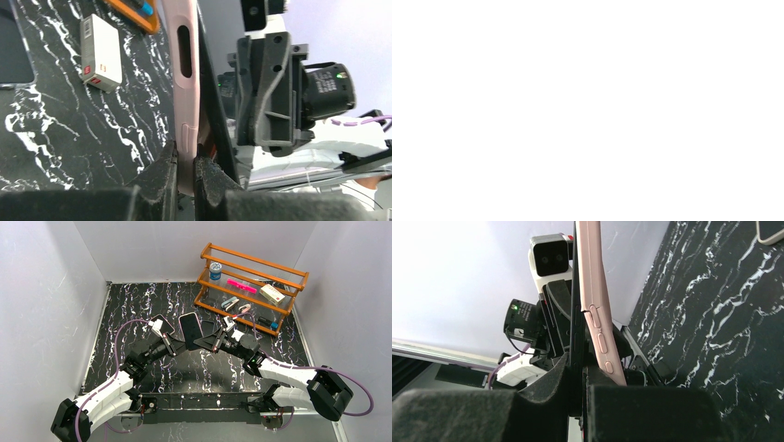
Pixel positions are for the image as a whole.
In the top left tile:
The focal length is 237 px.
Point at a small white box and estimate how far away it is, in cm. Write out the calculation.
Position in the image: (100, 51)
Edges: (100, 17), (102, 89)
Apparent size = √((102 − 100)² + (89 − 17)²) = 72 px
Actual size ≈ 12.2 cm
Depth = focal length × actual size / apparent size = 237 × 12.2 / 72 = 40.2 cm
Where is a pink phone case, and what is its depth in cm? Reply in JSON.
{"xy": [184, 68], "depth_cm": 9.7}
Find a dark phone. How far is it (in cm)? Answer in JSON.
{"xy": [211, 100], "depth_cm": 12.1}
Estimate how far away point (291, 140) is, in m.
0.20
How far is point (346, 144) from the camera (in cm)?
40.9
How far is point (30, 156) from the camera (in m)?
0.26
